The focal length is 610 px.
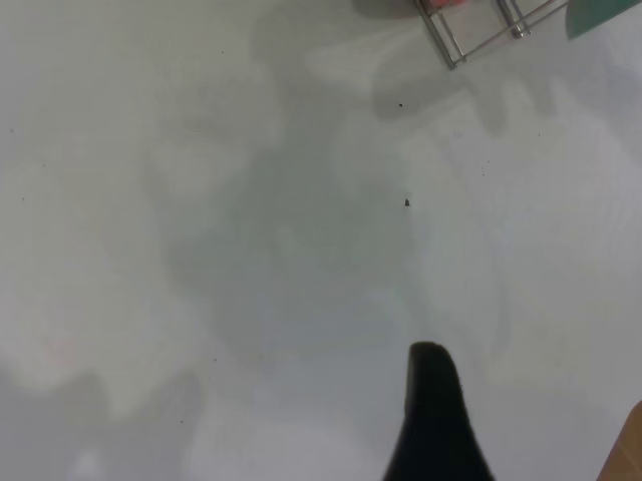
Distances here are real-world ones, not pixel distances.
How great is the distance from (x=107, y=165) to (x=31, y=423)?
119mm

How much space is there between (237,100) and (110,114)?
2.74 inches

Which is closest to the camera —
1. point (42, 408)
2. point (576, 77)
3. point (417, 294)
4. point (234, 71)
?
point (42, 408)

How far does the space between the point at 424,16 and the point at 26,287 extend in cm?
31.5

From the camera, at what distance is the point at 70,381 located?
26.6 cm

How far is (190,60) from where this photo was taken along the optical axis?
32.8 centimetres

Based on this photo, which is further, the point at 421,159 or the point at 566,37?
the point at 566,37

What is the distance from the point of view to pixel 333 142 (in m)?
0.37

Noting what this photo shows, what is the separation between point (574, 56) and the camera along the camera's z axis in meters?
0.52

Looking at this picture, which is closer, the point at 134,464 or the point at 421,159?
the point at 134,464

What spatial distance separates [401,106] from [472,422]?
0.21m

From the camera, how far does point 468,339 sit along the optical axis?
397 millimetres

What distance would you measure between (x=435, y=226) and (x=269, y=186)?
12.1 cm

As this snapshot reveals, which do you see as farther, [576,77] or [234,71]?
[576,77]

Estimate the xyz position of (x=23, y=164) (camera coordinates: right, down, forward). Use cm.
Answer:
(-13.4, -3.7, 27.4)

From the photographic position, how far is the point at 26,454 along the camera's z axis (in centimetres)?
25.2

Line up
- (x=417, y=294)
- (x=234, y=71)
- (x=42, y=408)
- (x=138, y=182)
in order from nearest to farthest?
1. (x=42, y=408)
2. (x=138, y=182)
3. (x=234, y=71)
4. (x=417, y=294)

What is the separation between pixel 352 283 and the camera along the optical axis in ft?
1.17

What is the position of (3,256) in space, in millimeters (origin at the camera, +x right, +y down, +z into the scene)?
(-137, 3, 262)

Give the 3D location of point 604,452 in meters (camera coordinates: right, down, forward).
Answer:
(0.201, 0.149, 0.451)

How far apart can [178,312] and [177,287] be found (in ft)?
0.04

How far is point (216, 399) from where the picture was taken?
299 millimetres

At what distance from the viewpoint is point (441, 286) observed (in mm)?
392
